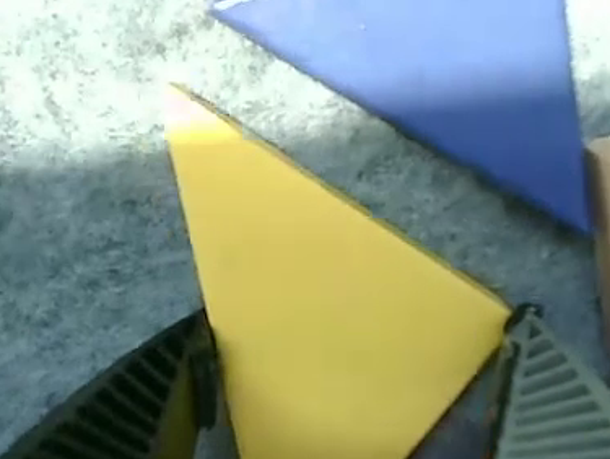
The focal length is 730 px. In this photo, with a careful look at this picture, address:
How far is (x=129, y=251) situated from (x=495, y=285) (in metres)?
0.060

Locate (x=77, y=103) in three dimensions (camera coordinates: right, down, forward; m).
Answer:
(-0.035, -0.019, 0.110)

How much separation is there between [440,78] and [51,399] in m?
0.085

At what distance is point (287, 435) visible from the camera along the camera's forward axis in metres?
0.126

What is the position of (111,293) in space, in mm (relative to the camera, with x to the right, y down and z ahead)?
(-32, 11, 121)

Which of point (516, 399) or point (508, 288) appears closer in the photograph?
point (516, 399)

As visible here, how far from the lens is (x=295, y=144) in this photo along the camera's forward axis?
112mm

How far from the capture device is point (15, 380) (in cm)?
12.7

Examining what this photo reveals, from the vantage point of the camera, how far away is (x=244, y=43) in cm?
10.7

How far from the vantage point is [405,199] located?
115mm

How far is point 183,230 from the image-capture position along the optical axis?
11.7cm

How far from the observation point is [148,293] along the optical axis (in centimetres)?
12.1

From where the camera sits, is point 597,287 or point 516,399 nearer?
point 516,399

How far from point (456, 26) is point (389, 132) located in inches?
0.71

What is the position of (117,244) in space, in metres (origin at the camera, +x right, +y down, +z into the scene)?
(-0.030, 0.003, 0.118)

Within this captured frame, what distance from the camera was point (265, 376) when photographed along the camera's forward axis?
0.122m

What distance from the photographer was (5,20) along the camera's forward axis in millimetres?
105

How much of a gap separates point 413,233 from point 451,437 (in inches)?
1.57

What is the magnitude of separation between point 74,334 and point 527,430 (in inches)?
2.90
